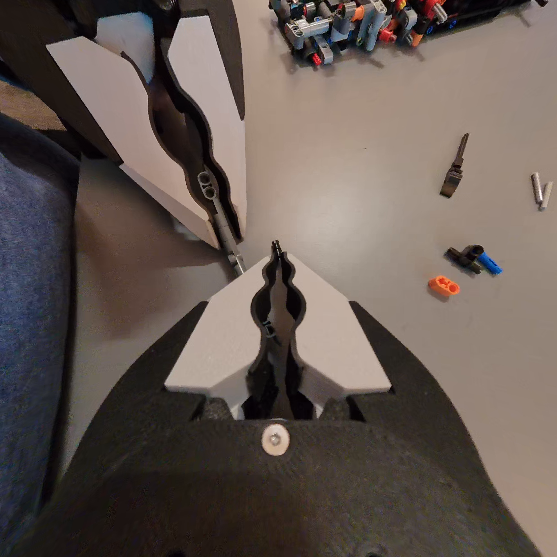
The grey table at (346, 180) is more remote from the camera than the orange connector at (444, 285) by 26 millimeters.
The partly built model at (361, 27) is more remote from the camera than the grey beam at (223, 224) by 49 millimeters.
The point at (504, 388) is more remote from the camera than the point at (12, 260) by 33 millimeters.
The point at (448, 389) is more remote from the camera than the point at (128, 169) by 32 millimeters.
